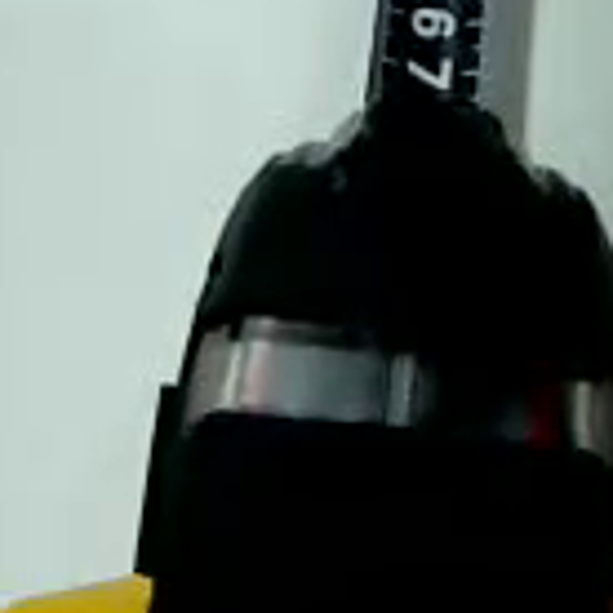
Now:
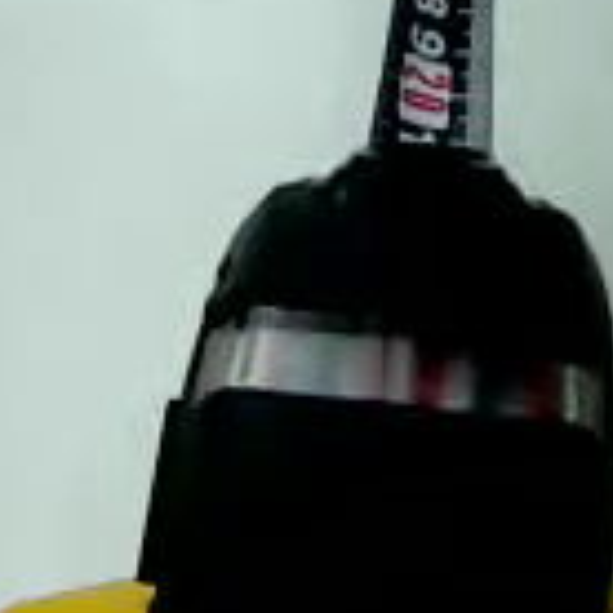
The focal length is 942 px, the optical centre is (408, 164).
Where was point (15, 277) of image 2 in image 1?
[28, 260]
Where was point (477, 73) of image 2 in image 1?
[478, 63]
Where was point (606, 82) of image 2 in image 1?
[604, 72]
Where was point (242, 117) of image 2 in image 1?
[249, 106]
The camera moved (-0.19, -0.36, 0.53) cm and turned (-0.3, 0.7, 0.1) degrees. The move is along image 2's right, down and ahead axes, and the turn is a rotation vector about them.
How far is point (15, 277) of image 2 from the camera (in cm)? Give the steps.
In image 1: (28, 260)
Lens distortion: too large to triangulate
Depth ~ 16.9 cm
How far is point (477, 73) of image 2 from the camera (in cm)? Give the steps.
In image 1: (478, 63)
Lens distortion: small
With the camera's turn undone = (478, 63) rotated by (0.3, -0.7, -0.1) degrees = (466, 58)
Disparity in y = 58 - 73 = -15 px
Pixels from centre = 58 - 164 = -106 px
Depth = (focal length * move down - pixels from centre * move ahead) / disparity = (942 * (-0.36) - (-106) * 0.53) / (-15) = (-339.12 - (-56.18)) / (-15) = -282.94 / (-15) = 18.9 cm
